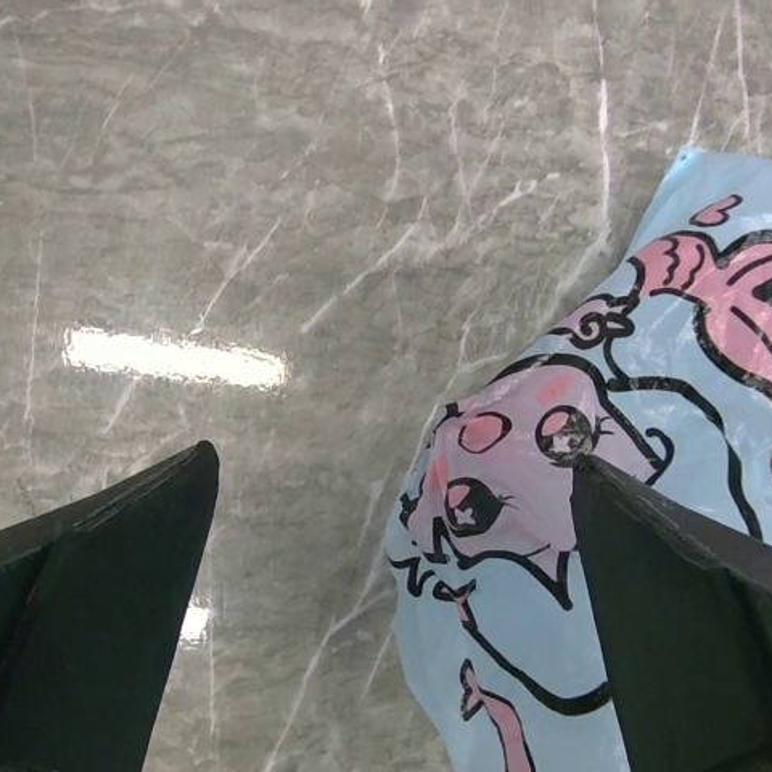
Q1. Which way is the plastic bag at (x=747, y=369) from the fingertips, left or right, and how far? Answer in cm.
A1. Right by 12.5 centimetres.

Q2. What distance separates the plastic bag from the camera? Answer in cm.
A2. Approx. 22.8 centimetres.

